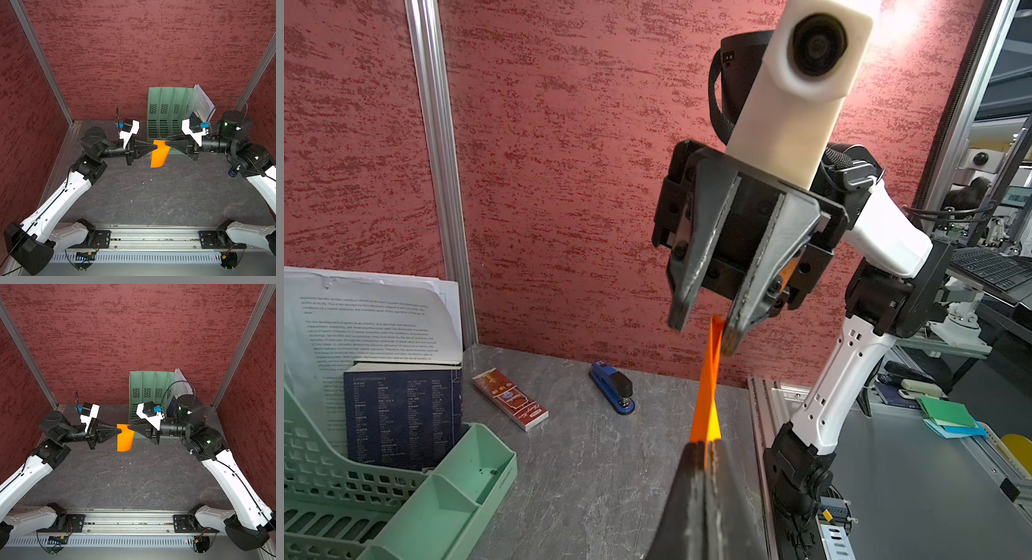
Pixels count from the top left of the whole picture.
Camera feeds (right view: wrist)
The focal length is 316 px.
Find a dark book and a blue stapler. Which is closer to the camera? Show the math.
Dark book: at (403, 411), depth: about 44.5 cm
Blue stapler: at (614, 387), depth: about 68.5 cm
Comparison: 44.5 < 68.5
Closer to the camera: dark book
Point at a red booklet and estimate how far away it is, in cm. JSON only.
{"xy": [510, 399], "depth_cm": 64.6}
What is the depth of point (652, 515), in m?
0.501
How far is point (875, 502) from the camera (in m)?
0.576
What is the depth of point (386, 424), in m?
0.442
